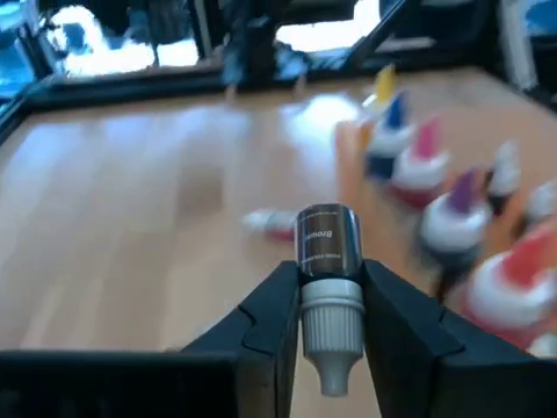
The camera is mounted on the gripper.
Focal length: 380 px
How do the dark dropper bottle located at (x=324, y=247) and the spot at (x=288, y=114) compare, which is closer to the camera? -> dark dropper bottle located at (x=324, y=247)
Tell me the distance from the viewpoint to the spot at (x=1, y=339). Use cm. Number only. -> 25.5
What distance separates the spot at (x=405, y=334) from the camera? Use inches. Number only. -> 2.6
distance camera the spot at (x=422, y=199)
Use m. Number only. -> 0.230
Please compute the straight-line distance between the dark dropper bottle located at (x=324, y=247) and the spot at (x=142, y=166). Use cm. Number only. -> 37.0
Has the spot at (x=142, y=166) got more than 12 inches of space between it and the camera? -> yes
